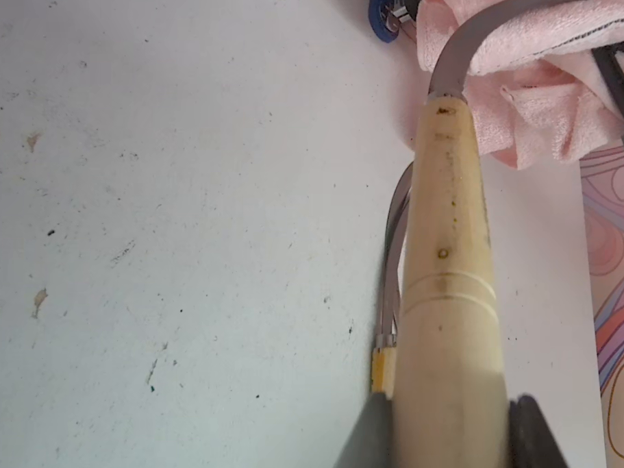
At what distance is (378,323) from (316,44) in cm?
20.7

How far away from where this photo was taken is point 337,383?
0.33 metres

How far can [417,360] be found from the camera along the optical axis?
0.331 ft

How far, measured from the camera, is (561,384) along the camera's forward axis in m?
0.60

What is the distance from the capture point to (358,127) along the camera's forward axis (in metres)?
0.37

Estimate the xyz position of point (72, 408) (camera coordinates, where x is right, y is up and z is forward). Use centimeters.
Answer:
(-9.2, -6.4, 23.8)

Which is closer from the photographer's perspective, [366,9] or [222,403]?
[222,403]

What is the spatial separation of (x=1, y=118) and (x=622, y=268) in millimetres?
881

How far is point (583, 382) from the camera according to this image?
65.5cm

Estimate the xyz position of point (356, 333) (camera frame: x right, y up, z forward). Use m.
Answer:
(0.036, -0.066, 0.348)

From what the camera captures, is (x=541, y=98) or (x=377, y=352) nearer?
(x=541, y=98)

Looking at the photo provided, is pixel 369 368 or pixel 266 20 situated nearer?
pixel 266 20

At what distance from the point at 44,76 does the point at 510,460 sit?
23.9cm

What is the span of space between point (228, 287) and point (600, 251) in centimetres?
78.2

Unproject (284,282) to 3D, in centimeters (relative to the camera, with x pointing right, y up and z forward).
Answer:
(-1.3, -2.7, 31.2)

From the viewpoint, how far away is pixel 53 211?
23.7 centimetres

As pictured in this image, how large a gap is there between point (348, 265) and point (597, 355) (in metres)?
0.66

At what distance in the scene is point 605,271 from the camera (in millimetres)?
779

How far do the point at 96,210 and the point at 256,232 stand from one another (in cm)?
8.4

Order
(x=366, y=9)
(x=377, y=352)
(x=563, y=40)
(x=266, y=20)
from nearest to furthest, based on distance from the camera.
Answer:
1. (x=563, y=40)
2. (x=266, y=20)
3. (x=377, y=352)
4. (x=366, y=9)

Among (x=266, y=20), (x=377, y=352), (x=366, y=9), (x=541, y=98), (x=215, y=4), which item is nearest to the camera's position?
(x=541, y=98)

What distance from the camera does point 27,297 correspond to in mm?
230

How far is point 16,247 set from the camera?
0.749 feet
